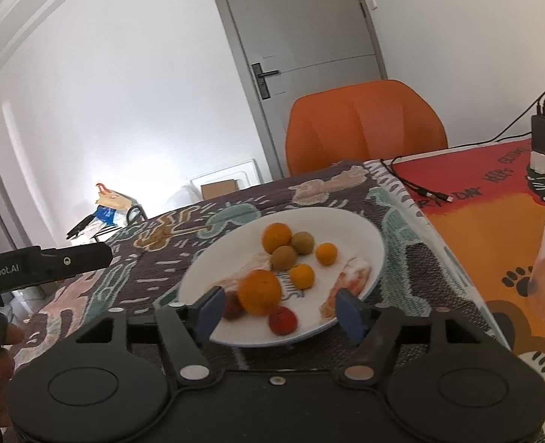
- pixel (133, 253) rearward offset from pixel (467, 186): 5.0 inches
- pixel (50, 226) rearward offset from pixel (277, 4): 31.2 inches
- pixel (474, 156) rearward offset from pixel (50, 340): 5.6 inches
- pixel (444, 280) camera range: 7.9 inches
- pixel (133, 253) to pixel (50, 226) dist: 99.2 inches
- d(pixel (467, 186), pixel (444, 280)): 9.7 inches
